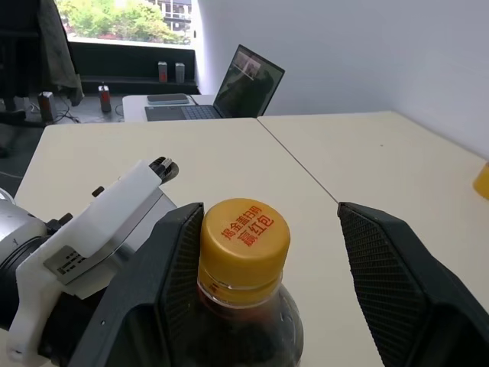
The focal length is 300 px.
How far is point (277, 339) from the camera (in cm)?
10.4
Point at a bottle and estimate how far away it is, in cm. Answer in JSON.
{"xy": [248, 325], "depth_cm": 9.8}
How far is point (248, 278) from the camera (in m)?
0.083
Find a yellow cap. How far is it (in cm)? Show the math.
Location: (245, 235)
Edges: (241, 304), (247, 198)
Size in pixels = sqrt((247 - 241)**2 + (304 - 198)**2) = 106 px
Real size ~ 3.3 cm
Depth = focal length * real size / size in pixels = 300 * 3.3 / 106 = 9.3 cm
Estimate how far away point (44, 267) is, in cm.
11.5
